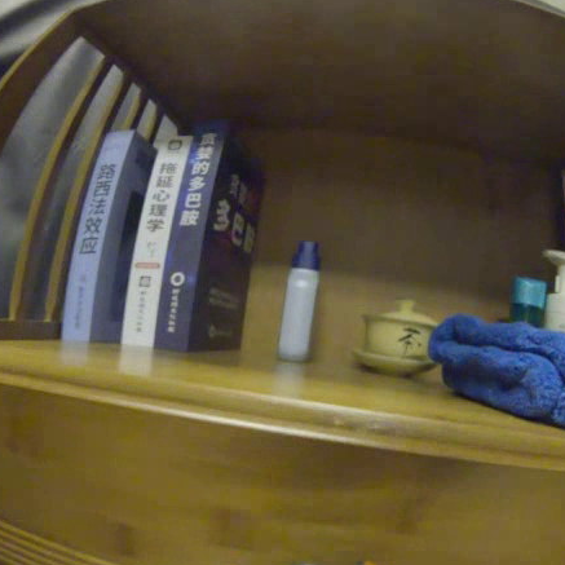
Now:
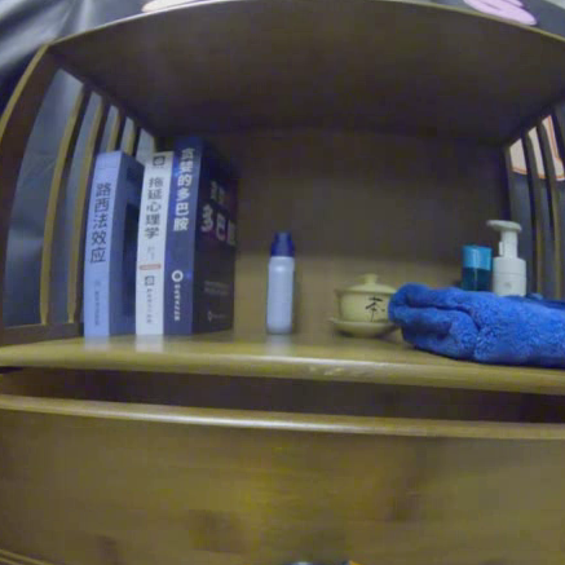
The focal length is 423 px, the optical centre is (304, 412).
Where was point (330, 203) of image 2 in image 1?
[367, 215]
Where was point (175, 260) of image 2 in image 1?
[177, 260]
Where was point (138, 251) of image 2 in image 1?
[137, 246]
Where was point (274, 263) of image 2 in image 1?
[295, 276]
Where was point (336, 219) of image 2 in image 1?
[372, 234]
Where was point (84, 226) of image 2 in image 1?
[78, 211]
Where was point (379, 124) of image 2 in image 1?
[430, 133]
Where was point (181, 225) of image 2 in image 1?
[190, 219]
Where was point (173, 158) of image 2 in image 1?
[192, 143]
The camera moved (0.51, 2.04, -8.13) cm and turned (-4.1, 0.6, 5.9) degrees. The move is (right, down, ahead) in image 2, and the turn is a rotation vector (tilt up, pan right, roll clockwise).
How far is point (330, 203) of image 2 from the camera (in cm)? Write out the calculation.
Match in image 1: (367, 215)
Lens distortion: too large to triangulate
Depth ≈ 51.8 cm
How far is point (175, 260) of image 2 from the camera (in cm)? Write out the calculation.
Match in image 1: (177, 260)
Lens distortion: too large to triangulate
Depth ≈ 40.2 cm
